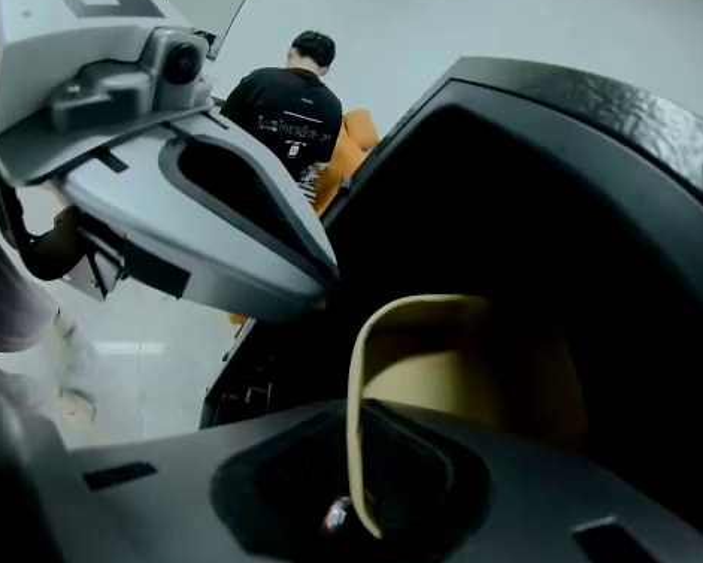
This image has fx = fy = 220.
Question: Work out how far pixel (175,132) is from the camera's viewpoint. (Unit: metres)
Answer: 0.069 m from the camera.

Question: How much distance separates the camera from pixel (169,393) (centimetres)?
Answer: It's about 64.1 cm away.

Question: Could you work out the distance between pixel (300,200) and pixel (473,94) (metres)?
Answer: Somewhere around 0.090 m.

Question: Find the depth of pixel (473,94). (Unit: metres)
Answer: 0.066 m or so.

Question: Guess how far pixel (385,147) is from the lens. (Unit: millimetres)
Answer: It's about 117 mm away.

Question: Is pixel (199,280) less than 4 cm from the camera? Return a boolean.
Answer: False

